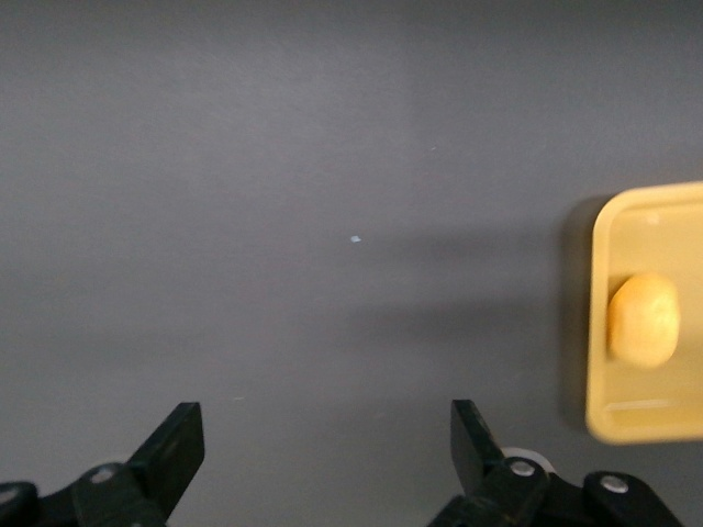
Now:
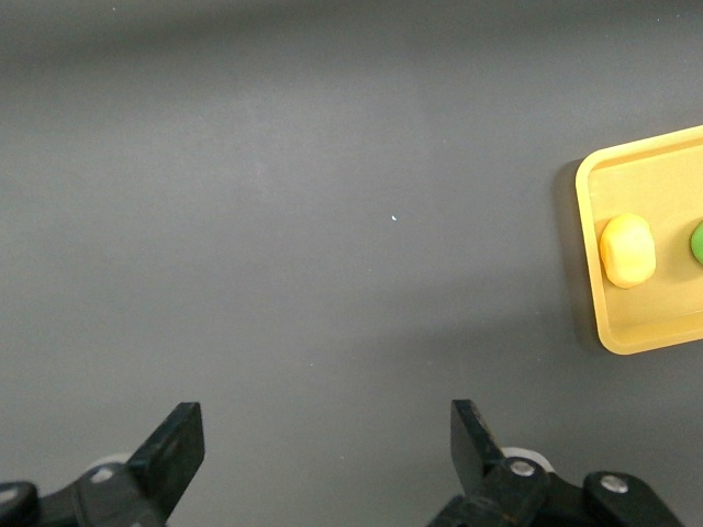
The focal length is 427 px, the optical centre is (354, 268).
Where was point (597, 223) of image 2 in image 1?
[611, 278]
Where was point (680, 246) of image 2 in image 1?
out of view
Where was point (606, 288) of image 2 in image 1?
[608, 359]
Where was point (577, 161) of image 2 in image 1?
[602, 198]
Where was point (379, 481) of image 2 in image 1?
out of view
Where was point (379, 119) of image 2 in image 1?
[352, 107]
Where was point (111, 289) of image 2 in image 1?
out of view
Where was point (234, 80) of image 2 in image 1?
[166, 29]
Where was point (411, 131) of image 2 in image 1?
[392, 128]
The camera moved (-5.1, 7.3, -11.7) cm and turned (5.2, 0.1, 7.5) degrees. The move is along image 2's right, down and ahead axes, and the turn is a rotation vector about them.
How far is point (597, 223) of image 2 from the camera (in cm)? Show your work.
Same point in image 1: (611, 278)
Lens distortion: small
With the camera's turn undone = (611, 278) rotated by (-5.2, -0.1, -7.5) degrees = (612, 283)
Parallax in y = 283 - 223 = 60 px
Pixels from centre = 283 - 268 = 15 px
Depth = (focal length · move down - pixels from centre · move ahead) / parallax = (427 · 7.3 - 15 · (-11.7)) / 60 = (3117.1 - (-175.5)) / 60 = 3292.6 / 60 = 54.9 cm
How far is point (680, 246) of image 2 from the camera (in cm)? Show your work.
Same point in image 1: out of view, so can't triangulate
Depth by eye ≈ 54.5 cm
